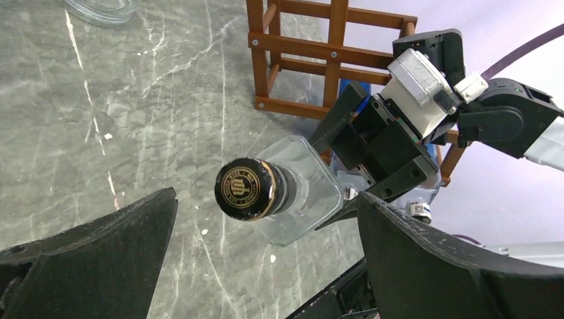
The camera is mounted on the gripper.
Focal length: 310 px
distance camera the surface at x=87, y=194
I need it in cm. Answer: 27.9
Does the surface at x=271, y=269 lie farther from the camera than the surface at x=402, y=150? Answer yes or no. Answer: yes
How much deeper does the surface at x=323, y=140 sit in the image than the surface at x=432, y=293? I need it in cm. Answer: 24.5
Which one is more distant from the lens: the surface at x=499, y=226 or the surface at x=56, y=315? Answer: surface at x=499, y=226
